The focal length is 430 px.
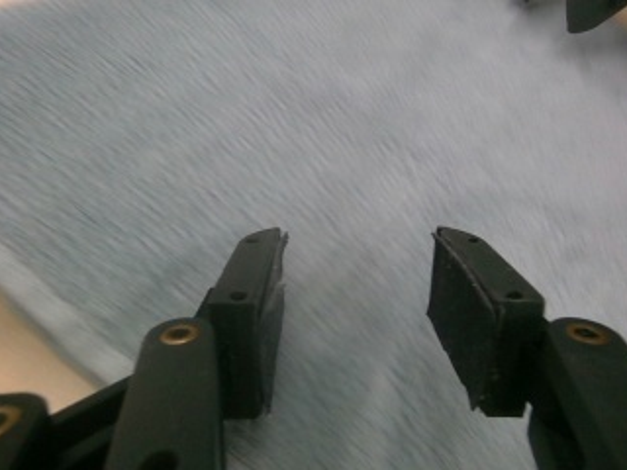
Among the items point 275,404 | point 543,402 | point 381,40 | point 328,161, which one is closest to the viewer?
point 543,402

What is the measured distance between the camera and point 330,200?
6.43 inches

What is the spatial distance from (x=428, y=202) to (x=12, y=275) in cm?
14.7

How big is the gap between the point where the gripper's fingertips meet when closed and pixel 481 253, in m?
0.035

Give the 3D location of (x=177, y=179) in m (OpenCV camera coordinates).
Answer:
(-0.048, -0.020, 0.149)

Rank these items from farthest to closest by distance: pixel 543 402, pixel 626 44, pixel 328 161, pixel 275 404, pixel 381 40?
pixel 626 44 > pixel 381 40 > pixel 328 161 > pixel 275 404 > pixel 543 402

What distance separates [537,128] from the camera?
22.8cm

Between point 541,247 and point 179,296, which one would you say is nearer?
point 179,296

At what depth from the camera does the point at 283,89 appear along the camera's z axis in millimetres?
187

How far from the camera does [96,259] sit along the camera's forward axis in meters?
0.129

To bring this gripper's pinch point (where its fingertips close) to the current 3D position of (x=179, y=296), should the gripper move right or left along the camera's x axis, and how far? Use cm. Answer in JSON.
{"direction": "left", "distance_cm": 5.0}

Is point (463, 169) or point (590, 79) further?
point (590, 79)

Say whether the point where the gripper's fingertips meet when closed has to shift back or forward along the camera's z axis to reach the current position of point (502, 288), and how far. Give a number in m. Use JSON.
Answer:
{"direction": "back", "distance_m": 0.037}

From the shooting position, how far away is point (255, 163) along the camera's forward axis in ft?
0.534

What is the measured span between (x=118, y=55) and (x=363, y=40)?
0.120 meters

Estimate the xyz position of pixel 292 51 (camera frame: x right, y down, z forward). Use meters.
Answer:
(-0.010, -0.087, 0.202)

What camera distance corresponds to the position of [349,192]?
0.550 feet

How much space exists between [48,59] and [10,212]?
2.69 inches

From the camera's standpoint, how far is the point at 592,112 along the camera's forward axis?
251 millimetres

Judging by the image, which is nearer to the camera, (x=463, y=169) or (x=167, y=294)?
(x=167, y=294)

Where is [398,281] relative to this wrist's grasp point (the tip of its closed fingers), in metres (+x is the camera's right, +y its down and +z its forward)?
(0.020, 0.009, 0.041)

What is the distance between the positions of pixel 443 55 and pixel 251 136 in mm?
133

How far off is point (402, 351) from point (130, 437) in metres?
0.100

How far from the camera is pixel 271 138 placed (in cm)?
17.1

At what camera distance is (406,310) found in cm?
14.7

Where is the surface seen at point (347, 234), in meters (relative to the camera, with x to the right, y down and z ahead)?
(0.013, 0.000, 0.159)

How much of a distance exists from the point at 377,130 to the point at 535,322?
0.132 metres
